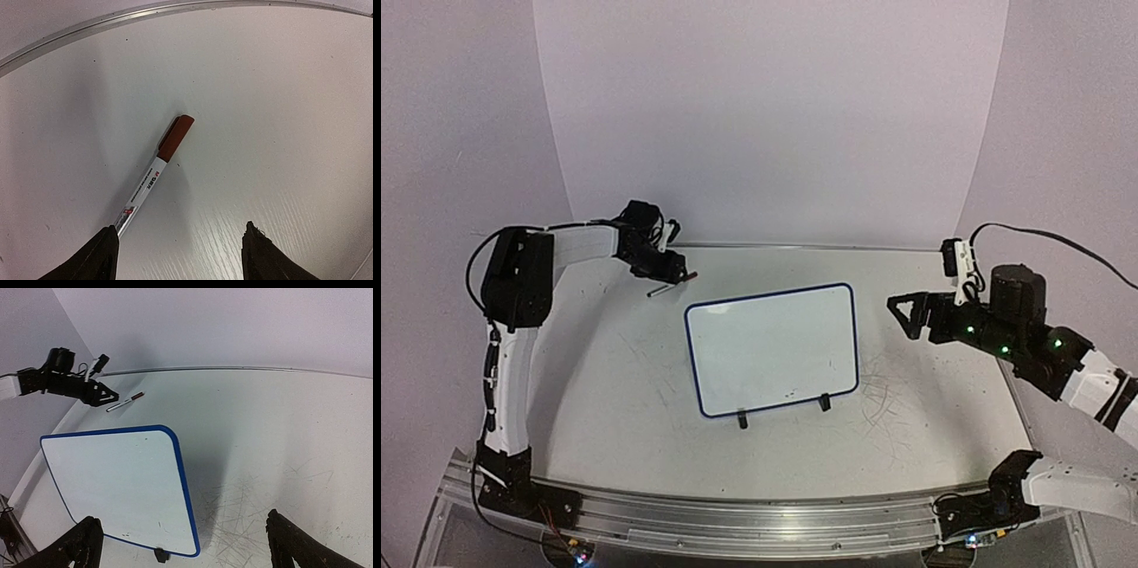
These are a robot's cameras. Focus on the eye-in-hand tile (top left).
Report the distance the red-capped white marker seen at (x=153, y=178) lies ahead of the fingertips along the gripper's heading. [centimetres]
Roughly 6.4 centimetres.
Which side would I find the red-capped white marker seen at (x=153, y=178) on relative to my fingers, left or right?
Left.
